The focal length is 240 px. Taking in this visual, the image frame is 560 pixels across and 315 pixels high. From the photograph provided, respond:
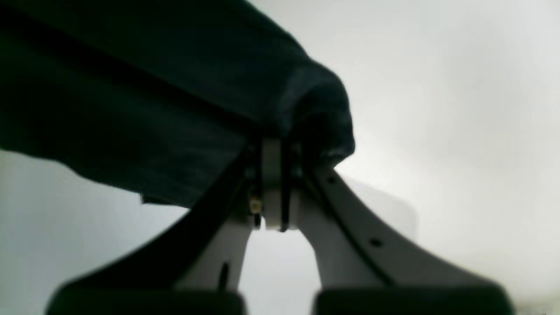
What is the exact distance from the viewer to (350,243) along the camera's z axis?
0.06 m

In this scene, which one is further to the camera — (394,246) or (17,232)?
(17,232)

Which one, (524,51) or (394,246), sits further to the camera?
(524,51)

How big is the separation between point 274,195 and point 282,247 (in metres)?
0.55

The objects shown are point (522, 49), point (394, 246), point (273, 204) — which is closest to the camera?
point (394, 246)

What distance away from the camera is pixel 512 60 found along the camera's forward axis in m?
0.44

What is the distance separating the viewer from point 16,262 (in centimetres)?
48.9

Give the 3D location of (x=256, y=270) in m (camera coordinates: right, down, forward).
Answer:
(-0.057, 0.266, 0.565)

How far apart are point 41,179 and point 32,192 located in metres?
0.04

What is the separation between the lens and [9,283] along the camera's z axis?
0.47 meters

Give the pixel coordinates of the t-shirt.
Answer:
(153, 109)

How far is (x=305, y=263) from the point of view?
23.25 inches

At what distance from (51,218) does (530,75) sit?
1048 mm

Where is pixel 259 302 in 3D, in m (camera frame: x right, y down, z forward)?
(-0.047, 0.323, 0.532)

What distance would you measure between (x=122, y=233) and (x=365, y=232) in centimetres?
65.3

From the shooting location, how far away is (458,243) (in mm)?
745

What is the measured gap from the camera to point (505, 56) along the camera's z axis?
439mm

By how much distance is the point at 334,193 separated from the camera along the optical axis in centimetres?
7.7
